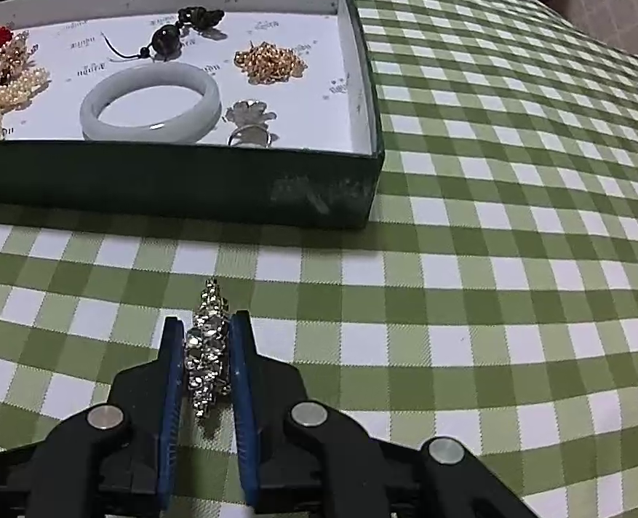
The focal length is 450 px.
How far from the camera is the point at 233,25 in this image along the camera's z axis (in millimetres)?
268

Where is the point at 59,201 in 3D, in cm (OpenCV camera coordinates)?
(-10.2, -2.2, 15.4)

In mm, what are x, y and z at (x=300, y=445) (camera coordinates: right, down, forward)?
(-2, 33, 75)

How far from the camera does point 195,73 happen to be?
208 mm

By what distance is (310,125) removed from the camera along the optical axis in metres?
0.199

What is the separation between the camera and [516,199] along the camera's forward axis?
0.184 m

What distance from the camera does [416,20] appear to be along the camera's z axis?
0.299m

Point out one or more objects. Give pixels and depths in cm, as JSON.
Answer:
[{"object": "rhinestone brooch", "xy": [209, 353], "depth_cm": 11.7}]

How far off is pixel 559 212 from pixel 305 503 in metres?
0.172

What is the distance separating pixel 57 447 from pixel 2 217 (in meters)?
0.138

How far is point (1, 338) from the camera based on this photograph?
0.393ft

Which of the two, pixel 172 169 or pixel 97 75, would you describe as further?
pixel 97 75

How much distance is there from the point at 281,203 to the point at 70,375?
9.0 centimetres

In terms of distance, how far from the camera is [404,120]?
21.2 cm

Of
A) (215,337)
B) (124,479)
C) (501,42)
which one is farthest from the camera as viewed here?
(501,42)

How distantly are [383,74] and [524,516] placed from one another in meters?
0.232

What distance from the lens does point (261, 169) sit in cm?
13.8

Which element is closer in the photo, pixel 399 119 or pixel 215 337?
pixel 215 337
